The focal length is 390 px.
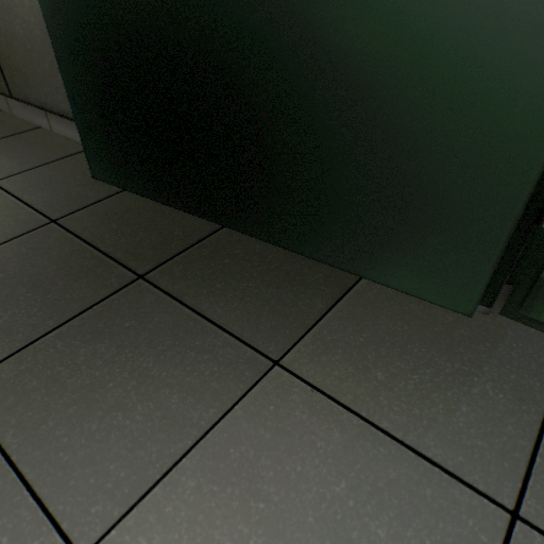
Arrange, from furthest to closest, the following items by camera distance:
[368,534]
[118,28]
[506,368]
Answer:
1. [118,28]
2. [506,368]
3. [368,534]

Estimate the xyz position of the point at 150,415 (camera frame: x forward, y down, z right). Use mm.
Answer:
(777, 297, -251)

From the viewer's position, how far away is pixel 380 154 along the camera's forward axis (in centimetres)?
89

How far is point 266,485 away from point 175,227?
91 cm

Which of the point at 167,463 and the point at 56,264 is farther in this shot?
the point at 56,264

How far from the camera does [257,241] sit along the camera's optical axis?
128 centimetres

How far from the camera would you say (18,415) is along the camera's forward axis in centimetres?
77

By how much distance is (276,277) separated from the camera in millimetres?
1136

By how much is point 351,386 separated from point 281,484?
261mm

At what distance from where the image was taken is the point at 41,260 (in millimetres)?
1188

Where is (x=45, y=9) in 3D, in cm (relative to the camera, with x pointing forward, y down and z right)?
(122, -81, -70)

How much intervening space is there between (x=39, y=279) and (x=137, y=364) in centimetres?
48

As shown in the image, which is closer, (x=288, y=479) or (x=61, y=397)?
(x=288, y=479)

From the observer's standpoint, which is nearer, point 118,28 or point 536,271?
point 536,271

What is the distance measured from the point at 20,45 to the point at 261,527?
91.8 inches

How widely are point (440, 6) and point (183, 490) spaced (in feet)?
3.09

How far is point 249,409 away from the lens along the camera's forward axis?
79 cm

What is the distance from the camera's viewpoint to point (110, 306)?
1029 millimetres

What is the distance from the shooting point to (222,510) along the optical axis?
64 centimetres

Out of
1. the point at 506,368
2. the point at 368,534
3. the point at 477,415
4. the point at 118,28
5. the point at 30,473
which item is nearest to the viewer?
the point at 368,534

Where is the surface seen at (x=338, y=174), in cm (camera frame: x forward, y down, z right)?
(97, -23, 16)

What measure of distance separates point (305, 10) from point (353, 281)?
653 mm

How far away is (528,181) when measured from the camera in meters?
0.76
